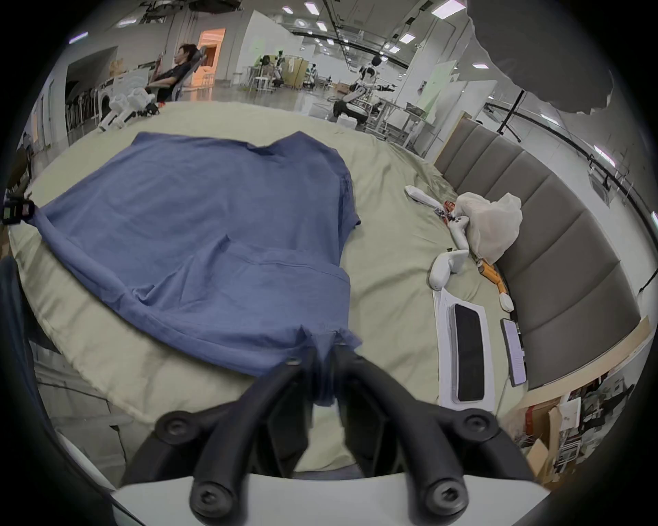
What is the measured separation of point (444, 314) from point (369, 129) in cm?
384.7

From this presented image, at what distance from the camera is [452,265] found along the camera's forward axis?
0.324m

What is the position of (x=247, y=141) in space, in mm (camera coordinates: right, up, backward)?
(-218, 326, -425)

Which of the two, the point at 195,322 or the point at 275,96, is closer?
the point at 195,322

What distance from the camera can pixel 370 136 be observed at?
81.9cm

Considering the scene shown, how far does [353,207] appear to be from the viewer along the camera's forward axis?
13.30 inches

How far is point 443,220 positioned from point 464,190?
0.342 metres

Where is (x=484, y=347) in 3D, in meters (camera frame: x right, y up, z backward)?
(0.277, -0.150, -0.253)

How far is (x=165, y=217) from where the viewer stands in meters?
0.216

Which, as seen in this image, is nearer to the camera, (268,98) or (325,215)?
(325,215)

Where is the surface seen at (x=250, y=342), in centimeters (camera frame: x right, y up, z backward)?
(-6.6, -6.5, -14.5)

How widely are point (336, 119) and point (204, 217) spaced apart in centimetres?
390.7

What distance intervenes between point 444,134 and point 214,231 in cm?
340.8

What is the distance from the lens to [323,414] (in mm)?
149

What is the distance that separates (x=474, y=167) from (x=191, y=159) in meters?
0.948

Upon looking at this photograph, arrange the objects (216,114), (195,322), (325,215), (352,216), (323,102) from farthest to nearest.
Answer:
(323,102) → (216,114) → (352,216) → (325,215) → (195,322)

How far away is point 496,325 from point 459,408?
22.8 cm

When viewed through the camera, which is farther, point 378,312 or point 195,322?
point 378,312

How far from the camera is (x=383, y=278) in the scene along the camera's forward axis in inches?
11.02

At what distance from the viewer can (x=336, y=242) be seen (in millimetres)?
272

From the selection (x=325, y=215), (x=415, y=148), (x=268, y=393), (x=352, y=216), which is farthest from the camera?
(x=415, y=148)

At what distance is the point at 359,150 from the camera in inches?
23.77

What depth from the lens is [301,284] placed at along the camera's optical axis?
207 millimetres
